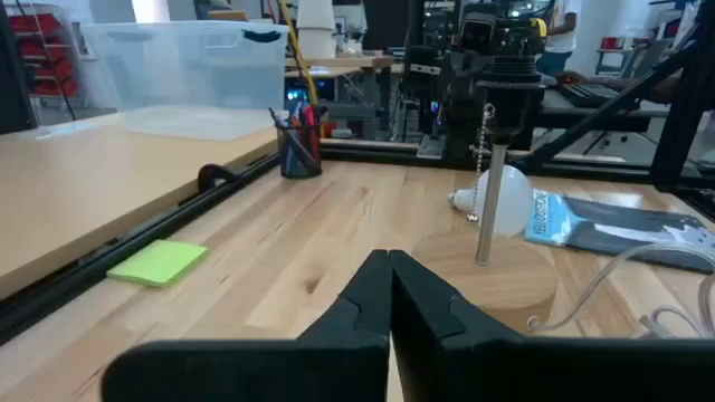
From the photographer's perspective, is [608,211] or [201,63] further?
[201,63]

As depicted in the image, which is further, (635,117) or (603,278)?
(635,117)

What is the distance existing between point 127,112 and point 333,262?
2.784ft

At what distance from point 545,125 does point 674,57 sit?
0.529m

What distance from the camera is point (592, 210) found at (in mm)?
526

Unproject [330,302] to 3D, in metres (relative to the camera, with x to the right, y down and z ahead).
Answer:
(-0.031, 0.099, 0.367)

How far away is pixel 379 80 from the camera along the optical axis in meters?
2.845

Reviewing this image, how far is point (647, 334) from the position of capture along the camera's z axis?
0.323 meters

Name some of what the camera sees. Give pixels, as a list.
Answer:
- black socket (499, 67)

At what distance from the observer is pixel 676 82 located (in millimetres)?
619

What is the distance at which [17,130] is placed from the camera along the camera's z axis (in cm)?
100.7

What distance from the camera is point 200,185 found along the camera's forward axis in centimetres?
63.6

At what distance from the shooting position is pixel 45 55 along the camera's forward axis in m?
4.649

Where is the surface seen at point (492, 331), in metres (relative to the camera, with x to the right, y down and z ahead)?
(0.022, 0.021, 0.060)

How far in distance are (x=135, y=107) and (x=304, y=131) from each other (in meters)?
0.573

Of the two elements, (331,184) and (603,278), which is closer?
(603,278)

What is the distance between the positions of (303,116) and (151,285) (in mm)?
370

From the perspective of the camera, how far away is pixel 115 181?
2.079ft
